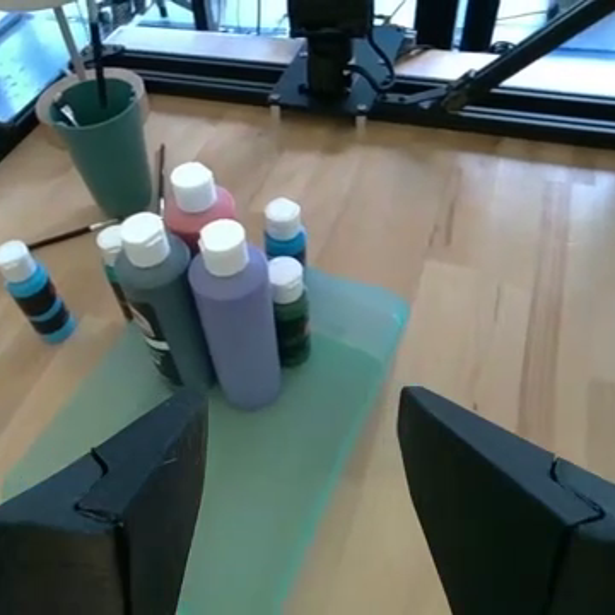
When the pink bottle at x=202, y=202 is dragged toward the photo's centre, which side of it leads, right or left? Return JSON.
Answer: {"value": "right"}
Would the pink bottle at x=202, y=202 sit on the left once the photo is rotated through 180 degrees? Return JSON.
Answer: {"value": "no"}
